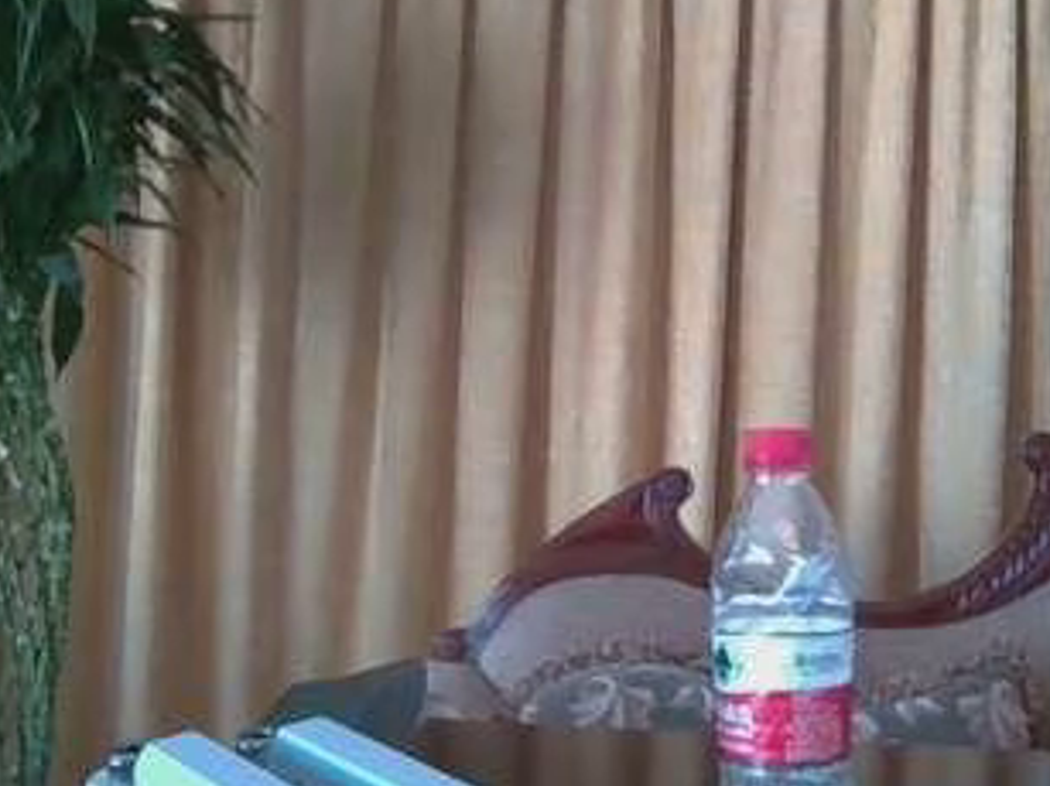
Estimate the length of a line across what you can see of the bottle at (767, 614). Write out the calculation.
Real span ~ 6.3 cm
Endpoints: (712, 616), (852, 612)
Apparent span = sqrt((852 - 712)**2 + (616 - 612)**2) = 140 px
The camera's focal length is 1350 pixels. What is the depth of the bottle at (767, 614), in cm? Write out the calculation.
Depth = focal length * real span / apparent span = 1350 * 6.3 / 140 = 60.8 cm
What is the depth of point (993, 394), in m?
2.519
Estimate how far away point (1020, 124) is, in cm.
256.1
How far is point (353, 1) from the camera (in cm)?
260.3
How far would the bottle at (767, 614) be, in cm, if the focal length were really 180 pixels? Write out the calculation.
Depth = focal length * real span / apparent span = 180 * 6.3 / 140 = 8.1 cm
